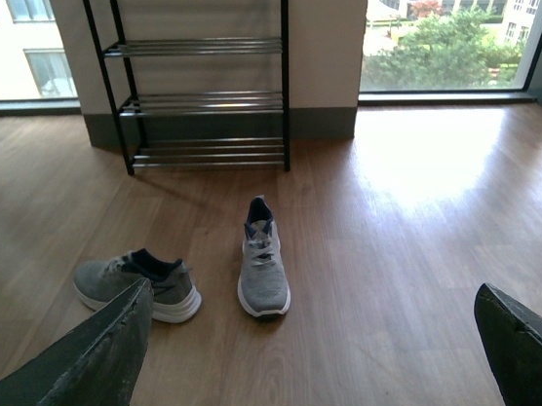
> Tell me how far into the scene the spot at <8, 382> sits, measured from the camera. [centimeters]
about 6.4 cm
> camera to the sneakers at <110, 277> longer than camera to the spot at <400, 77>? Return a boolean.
false
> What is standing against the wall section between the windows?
A black metal rack
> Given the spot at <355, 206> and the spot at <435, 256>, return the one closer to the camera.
the spot at <435, 256>
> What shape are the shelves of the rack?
They are long, flat rectangles made of thin parallel bars.
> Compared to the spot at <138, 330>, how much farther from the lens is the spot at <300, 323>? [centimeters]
about 62.9 cm
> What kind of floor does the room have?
It has a shiny brown floor that looks like wood.
